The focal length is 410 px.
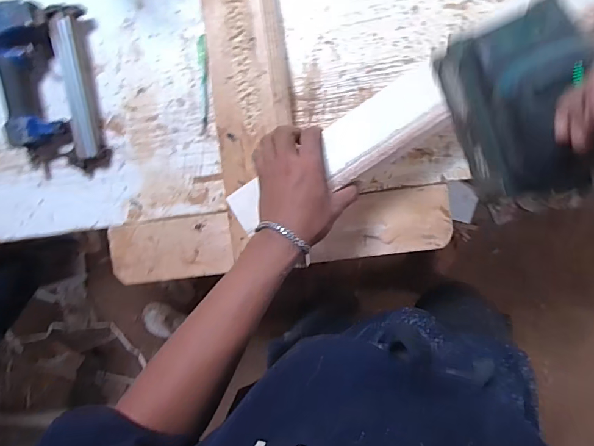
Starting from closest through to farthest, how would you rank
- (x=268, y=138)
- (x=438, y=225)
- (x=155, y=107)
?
(x=268, y=138) < (x=438, y=225) < (x=155, y=107)

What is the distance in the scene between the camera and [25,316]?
159.3 cm

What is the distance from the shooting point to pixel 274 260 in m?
0.425

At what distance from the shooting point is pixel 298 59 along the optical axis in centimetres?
56.3

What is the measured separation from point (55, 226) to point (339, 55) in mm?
504

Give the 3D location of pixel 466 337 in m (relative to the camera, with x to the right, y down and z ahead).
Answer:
(0.236, 0.159, 0.559)

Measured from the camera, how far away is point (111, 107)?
24.09 inches

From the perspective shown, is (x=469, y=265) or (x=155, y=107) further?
(x=469, y=265)

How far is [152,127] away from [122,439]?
1.382 ft

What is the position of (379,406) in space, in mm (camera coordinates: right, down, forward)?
(74, 163, 358)

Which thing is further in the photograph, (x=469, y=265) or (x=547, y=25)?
(x=469, y=265)

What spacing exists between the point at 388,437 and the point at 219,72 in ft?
1.590

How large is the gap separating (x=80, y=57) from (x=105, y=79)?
4.2 cm

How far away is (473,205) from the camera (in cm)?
129.0

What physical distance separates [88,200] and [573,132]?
0.621 meters

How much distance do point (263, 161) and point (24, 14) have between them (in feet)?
1.361

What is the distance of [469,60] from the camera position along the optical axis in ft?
0.975

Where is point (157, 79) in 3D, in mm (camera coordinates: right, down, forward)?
(-201, -208, 599)

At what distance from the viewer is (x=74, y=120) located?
605mm

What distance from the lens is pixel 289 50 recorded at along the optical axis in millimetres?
565

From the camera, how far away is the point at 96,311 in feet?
5.290

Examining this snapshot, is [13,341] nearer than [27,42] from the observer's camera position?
No

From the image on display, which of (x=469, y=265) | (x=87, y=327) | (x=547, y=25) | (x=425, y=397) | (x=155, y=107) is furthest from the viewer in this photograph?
(x=87, y=327)
